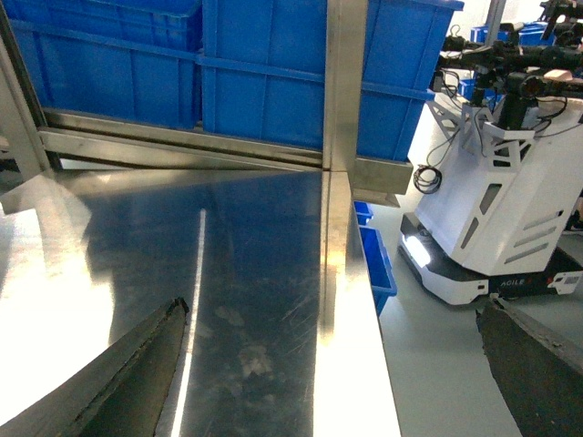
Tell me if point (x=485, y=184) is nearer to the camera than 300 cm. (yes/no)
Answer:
yes
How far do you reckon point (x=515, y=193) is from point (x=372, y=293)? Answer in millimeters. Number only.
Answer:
1127
